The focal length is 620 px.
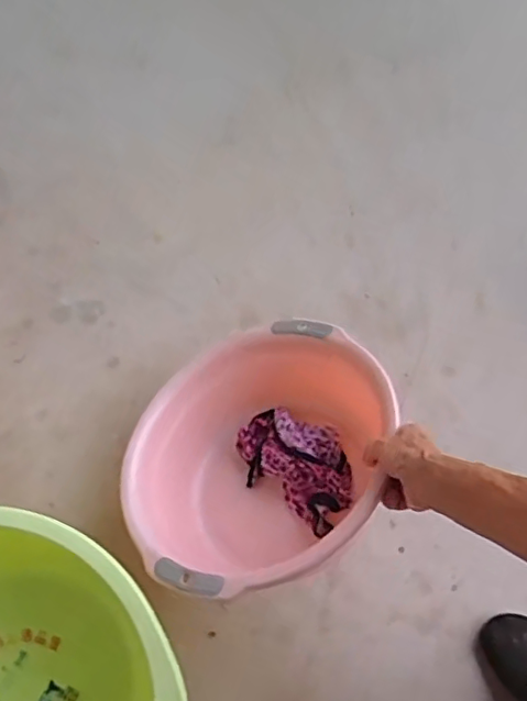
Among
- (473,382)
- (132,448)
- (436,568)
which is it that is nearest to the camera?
(132,448)

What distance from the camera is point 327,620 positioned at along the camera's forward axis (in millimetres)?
785

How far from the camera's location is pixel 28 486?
0.81 m

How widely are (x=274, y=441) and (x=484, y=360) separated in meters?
0.36

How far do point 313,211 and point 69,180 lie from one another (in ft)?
1.20

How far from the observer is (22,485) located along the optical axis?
0.81m

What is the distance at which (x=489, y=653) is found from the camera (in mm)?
746

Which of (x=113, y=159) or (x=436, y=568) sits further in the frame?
(x=113, y=159)

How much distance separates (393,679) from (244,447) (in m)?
0.34

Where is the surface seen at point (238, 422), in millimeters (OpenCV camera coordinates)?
(-33, 95, 815)

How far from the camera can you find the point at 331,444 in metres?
0.75

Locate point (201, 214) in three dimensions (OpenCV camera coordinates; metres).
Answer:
(-0.091, -0.201, 0.919)

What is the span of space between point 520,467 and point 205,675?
20.44 inches

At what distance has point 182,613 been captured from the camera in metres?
0.77

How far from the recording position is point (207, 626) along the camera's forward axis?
2.529ft

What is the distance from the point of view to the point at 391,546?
0.81 m

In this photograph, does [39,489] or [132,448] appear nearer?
[132,448]

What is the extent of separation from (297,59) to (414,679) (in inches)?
36.23

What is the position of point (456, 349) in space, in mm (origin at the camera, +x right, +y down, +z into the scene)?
(283, -1, 905)

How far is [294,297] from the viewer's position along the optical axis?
921 mm

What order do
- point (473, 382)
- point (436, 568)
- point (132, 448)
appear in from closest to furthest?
point (132, 448) → point (436, 568) → point (473, 382)

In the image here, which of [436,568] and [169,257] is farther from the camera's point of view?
[169,257]

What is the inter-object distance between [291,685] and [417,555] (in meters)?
0.23
